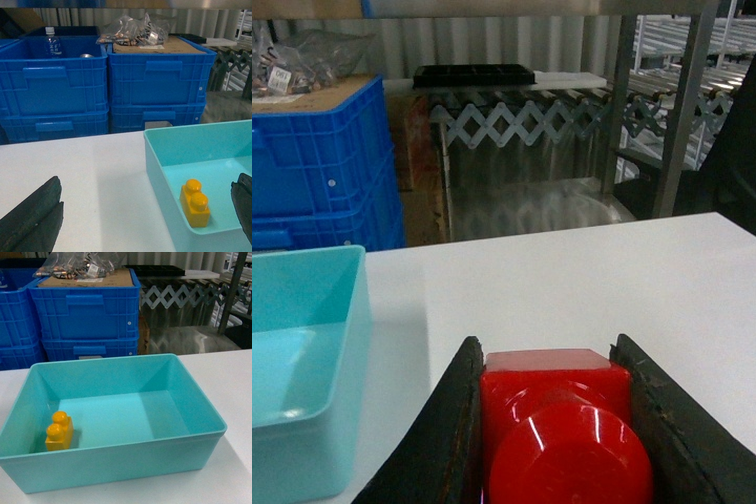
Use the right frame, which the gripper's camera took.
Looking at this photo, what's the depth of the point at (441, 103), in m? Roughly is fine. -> 1.53
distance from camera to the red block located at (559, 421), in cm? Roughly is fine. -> 7
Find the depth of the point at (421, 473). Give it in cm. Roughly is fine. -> 6
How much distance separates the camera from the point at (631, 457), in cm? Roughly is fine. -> 7
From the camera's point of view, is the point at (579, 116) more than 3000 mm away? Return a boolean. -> False
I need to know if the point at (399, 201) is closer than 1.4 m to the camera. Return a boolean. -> True
